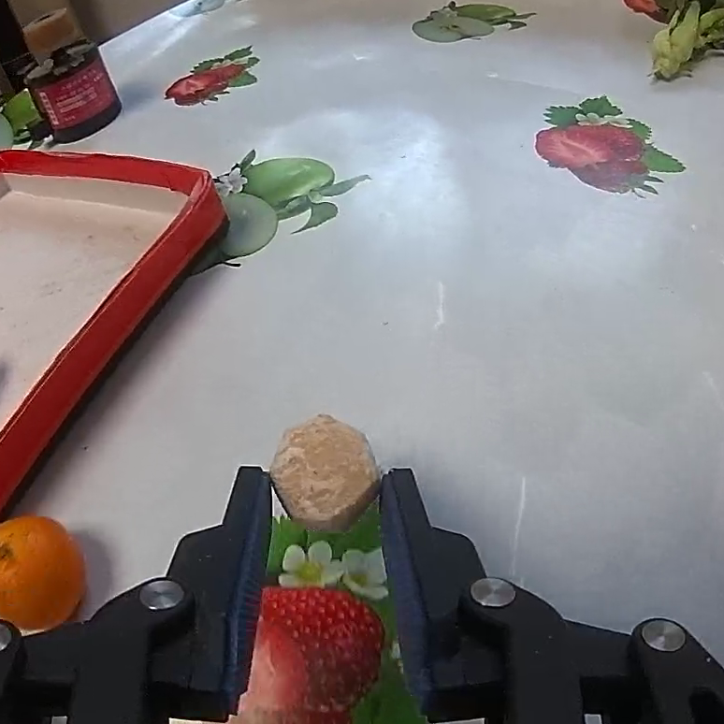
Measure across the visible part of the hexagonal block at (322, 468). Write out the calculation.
Actual span ≈ 2.5 cm
Opposite edges: (300, 424), (351, 525)
Span in pixels = √((351 - 300)² + (525 - 424)²) = 113 px
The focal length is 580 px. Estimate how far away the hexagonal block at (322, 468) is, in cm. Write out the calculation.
Distance = focal length · actual span / span in pixels = 580 · 2.5 / 113 = 12.8 cm
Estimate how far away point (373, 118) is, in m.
0.299
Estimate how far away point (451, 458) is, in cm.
16.5
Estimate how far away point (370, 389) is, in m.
0.187
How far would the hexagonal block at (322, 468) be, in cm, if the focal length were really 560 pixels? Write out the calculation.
Distance = focal length · actual span / span in pixels = 560 · 2.5 / 113 = 12.4 cm
